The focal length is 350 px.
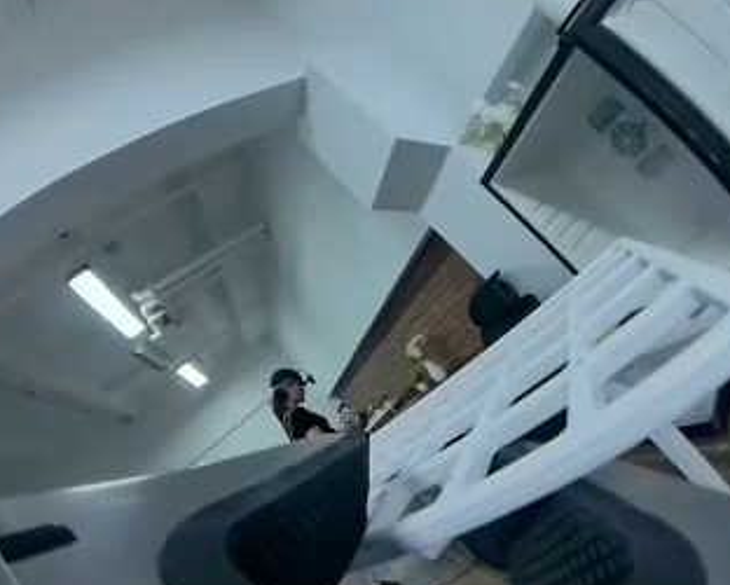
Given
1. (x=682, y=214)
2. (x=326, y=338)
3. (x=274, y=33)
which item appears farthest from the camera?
(x=326, y=338)

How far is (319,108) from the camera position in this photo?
4.265ft

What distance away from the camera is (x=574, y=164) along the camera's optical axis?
68.7cm

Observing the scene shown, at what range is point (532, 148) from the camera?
0.645 metres

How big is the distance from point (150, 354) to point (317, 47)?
3.516m

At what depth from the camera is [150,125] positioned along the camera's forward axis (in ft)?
3.292

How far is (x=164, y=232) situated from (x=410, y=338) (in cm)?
202.6

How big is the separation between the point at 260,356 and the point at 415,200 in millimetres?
4672

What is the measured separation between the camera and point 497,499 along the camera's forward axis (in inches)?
2.66

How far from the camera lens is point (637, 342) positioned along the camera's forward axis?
0.072 metres

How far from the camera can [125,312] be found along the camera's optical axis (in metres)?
2.502

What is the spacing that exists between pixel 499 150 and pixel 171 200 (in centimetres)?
242.5

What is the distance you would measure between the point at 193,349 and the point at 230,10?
391.7 cm

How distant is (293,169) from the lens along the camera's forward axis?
2184mm

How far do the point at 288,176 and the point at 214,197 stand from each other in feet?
2.509

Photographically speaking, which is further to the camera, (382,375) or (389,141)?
(382,375)

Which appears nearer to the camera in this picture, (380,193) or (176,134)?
(176,134)

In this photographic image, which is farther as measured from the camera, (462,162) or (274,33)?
(274,33)

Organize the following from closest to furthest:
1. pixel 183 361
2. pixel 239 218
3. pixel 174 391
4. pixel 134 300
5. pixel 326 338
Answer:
pixel 134 300 < pixel 239 218 < pixel 326 338 < pixel 183 361 < pixel 174 391

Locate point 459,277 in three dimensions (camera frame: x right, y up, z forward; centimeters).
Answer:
(49.4, 7.8, 179.9)

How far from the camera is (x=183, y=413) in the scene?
4.853 m

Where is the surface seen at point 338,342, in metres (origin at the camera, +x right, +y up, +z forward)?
(-0.261, -0.480, 3.389)

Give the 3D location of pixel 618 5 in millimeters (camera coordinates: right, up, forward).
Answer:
(277, 332, 265)
